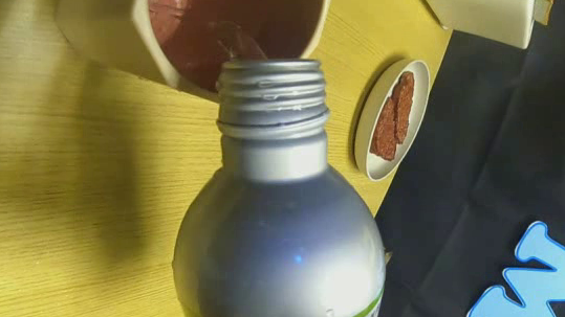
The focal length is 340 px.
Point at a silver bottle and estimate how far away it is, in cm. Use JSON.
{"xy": [277, 261], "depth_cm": 7.4}
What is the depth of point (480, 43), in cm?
58.3
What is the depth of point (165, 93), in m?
0.206
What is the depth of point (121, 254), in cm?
24.4
